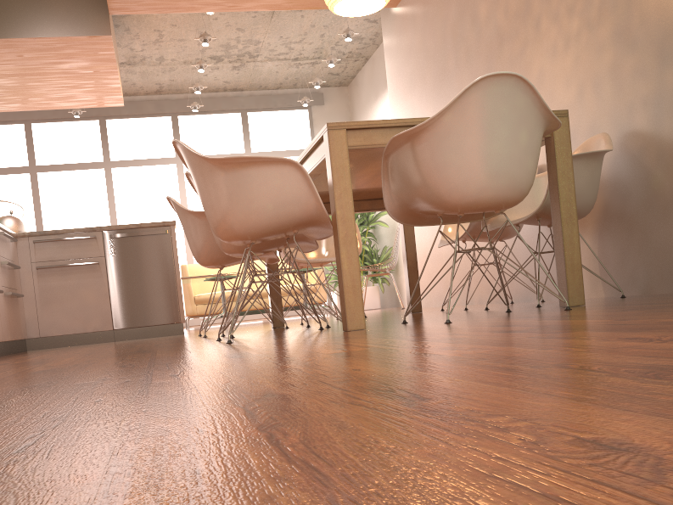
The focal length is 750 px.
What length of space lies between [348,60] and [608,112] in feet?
22.3

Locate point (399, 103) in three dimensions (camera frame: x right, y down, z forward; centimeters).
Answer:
(59, -140, 737)

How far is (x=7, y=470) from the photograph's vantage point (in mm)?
579

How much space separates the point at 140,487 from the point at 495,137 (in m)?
2.49

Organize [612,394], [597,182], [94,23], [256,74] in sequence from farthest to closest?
[256,74]
[94,23]
[597,182]
[612,394]

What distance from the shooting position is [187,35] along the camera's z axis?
8.97 m

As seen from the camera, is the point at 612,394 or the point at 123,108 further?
the point at 123,108

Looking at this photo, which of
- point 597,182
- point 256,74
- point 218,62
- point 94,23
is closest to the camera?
point 597,182

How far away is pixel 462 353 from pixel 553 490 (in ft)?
3.06

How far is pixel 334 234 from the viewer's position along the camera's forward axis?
2.99m

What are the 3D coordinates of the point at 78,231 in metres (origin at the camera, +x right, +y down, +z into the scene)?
(-1.98, -0.16, 5.73)

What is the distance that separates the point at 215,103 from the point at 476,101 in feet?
29.3

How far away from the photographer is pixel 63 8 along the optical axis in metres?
6.57

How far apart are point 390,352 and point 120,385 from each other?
531mm

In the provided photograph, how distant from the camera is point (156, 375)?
1.51 m

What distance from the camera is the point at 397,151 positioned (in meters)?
3.01

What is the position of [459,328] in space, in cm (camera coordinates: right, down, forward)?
(37, 23, 227)

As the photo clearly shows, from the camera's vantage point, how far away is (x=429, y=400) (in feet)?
2.48

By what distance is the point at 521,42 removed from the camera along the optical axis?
197 inches

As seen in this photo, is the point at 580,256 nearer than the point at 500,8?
Yes

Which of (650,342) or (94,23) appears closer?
(650,342)

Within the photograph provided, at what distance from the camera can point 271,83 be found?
11177 millimetres

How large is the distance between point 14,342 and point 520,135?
12.8 ft
